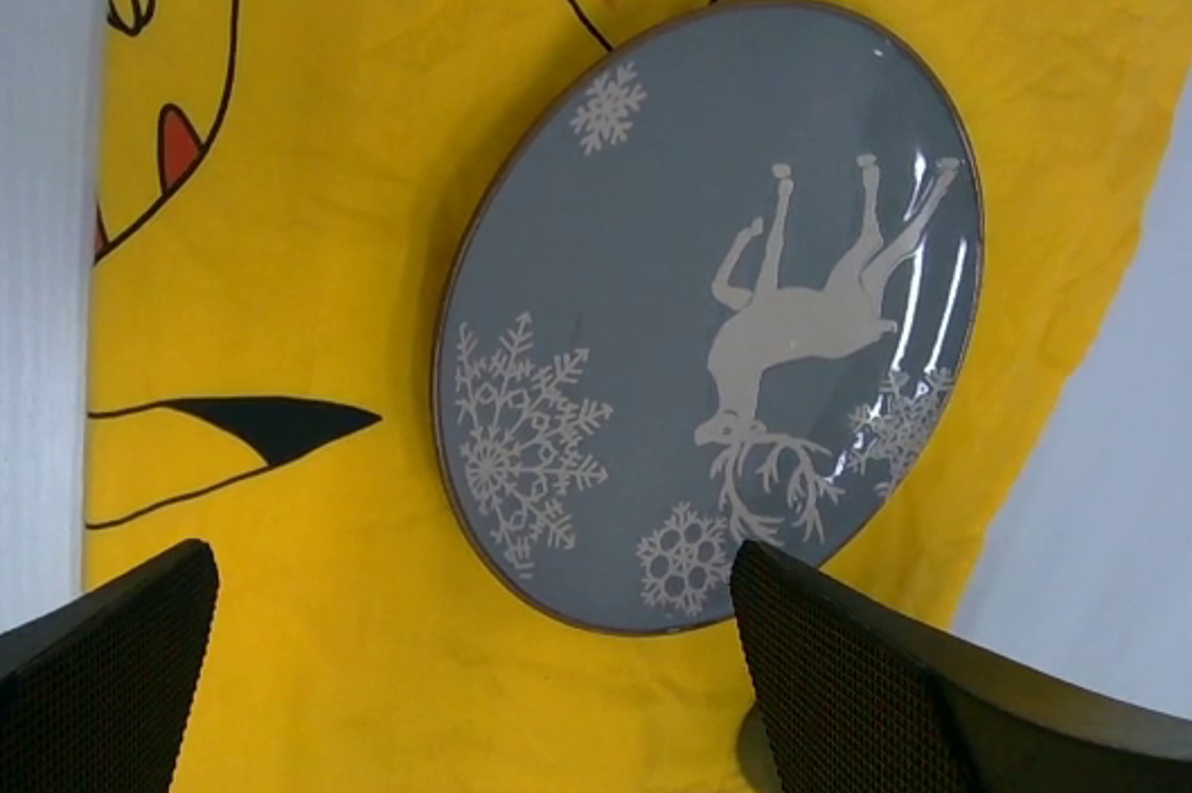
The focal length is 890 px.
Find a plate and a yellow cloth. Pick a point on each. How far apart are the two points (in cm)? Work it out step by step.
Plate: pixel (706, 323), depth ≈ 29.7 cm
Yellow cloth: pixel (411, 746), depth ≈ 32.4 cm
Difference across the image ≈ 18.2 cm
Depth difference = 32.4 - 29.7 = 2.7 cm
Distance = √(difference across the image² + depth difference²) = √(18.2² + 2.7²) = 18.4 cm
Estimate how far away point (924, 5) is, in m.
0.28
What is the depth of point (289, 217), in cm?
23.4
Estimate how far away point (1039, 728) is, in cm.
7.2
